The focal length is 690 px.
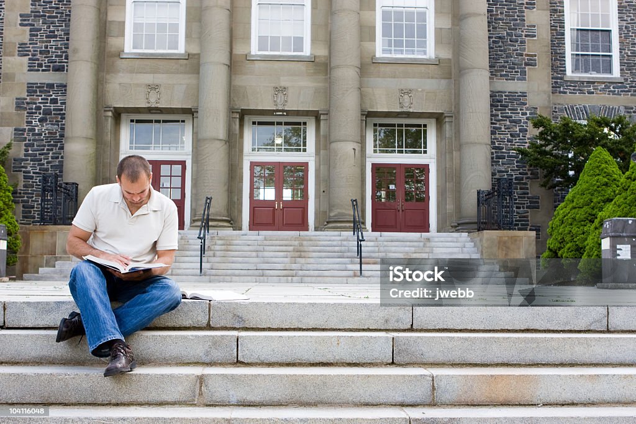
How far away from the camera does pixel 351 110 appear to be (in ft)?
61.9

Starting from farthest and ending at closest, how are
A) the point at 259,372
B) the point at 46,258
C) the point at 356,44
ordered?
the point at 356,44
the point at 46,258
the point at 259,372

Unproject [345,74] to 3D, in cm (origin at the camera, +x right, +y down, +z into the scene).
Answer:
(75, -381, 1894)

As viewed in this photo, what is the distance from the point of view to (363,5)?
2053 centimetres

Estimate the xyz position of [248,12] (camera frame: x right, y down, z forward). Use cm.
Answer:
(-205, -591, 2033)

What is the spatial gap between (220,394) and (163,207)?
55.4 inches

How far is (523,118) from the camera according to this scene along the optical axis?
2044 centimetres

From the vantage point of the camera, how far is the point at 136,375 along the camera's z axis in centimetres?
447

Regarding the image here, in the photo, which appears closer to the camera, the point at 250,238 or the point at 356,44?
the point at 250,238

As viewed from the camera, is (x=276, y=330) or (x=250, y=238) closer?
(x=276, y=330)

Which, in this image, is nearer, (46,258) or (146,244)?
(146,244)

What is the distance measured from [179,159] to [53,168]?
11.8 ft

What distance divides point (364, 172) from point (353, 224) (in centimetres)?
229

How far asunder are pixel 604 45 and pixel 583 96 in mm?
1981

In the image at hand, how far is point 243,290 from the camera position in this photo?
8.70 metres

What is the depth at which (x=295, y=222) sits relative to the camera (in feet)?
65.7

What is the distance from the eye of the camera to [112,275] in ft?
15.8

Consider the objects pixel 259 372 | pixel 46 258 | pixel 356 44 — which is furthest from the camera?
pixel 356 44

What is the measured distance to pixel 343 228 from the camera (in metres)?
18.4

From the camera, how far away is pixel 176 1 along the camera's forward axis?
2042 centimetres

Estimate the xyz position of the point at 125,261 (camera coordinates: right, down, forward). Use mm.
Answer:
(-1319, 341, 4703)

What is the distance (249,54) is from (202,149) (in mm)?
3451

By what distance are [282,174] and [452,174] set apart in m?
4.98
